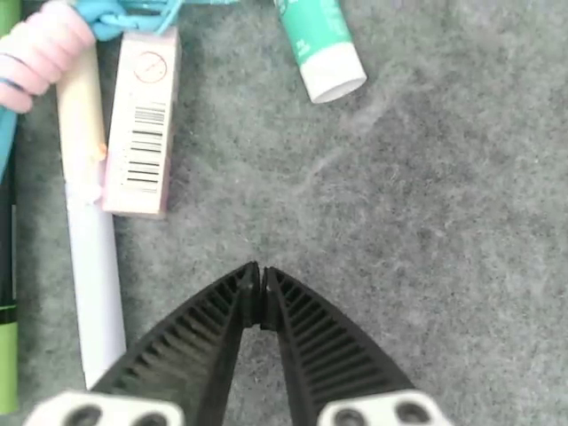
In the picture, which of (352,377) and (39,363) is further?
(39,363)

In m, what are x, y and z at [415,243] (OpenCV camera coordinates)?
(0.054, 0.014, 0.160)

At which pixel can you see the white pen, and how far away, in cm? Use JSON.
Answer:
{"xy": [89, 266], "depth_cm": 13.5}

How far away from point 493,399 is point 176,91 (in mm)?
170

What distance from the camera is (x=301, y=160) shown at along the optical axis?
0.515ft

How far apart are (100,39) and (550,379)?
0.22 meters

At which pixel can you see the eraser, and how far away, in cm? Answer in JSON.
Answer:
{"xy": [142, 133], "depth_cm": 14.1}

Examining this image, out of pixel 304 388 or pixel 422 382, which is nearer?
pixel 304 388

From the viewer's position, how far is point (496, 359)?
160 mm

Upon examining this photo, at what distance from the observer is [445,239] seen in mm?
161

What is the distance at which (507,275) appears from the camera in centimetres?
16.3

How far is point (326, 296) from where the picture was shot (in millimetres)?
154

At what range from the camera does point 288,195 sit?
155 mm

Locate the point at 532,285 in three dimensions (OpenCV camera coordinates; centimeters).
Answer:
(10.3, 3.1, 16.4)

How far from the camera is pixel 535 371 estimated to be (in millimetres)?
162

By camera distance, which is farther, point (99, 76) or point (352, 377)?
point (99, 76)

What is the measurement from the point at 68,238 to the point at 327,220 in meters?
0.10

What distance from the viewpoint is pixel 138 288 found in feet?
0.48

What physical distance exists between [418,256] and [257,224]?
65 millimetres
